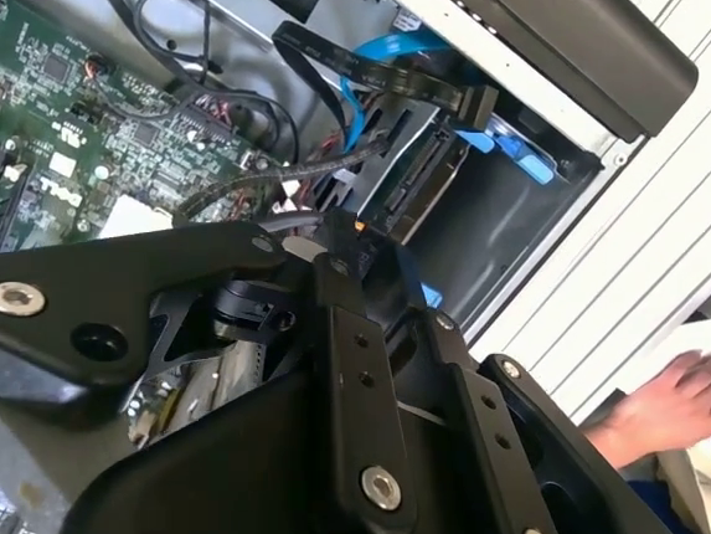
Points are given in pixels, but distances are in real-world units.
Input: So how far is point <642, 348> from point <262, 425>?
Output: 18.8 inches
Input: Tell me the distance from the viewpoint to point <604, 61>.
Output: 6.9 inches
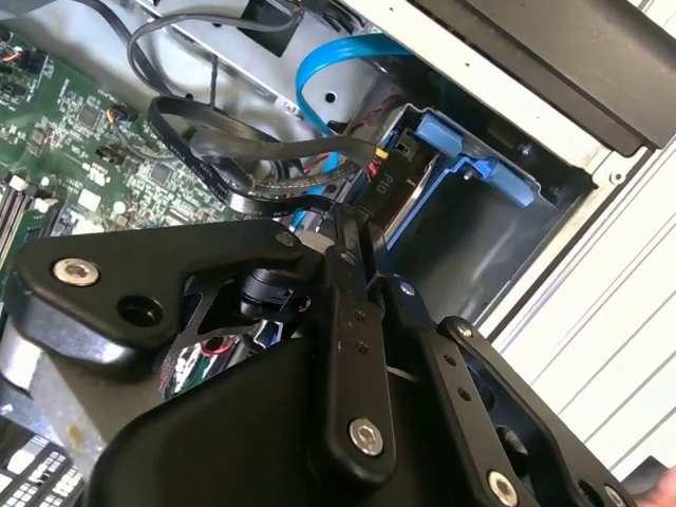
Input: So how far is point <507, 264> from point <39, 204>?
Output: 11.7 inches
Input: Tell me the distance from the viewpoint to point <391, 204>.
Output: 6.1 inches
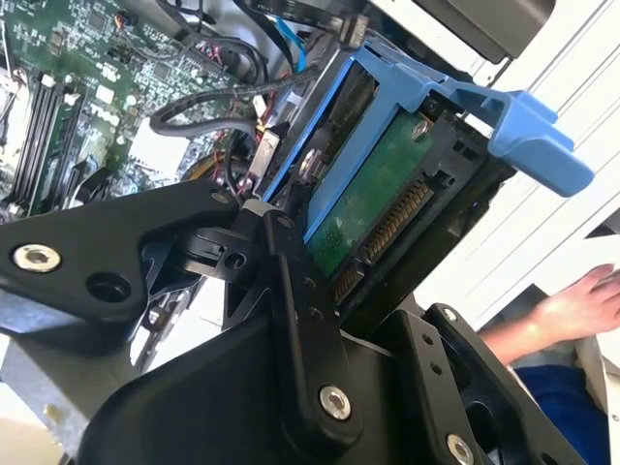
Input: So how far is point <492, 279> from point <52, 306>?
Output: 19.0 inches
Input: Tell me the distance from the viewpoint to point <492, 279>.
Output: 18.2 inches
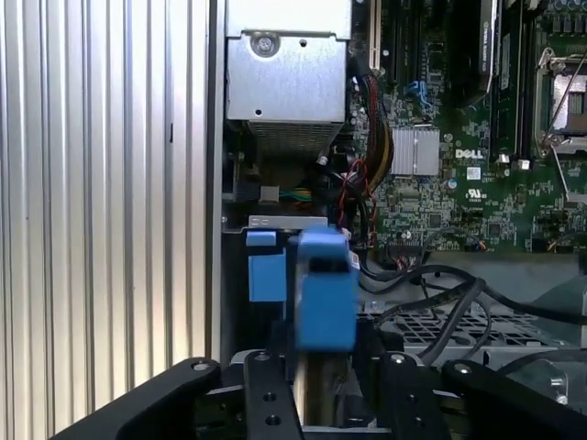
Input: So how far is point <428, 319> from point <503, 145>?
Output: 6.7 inches
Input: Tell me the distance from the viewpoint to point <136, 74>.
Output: 13.8 inches
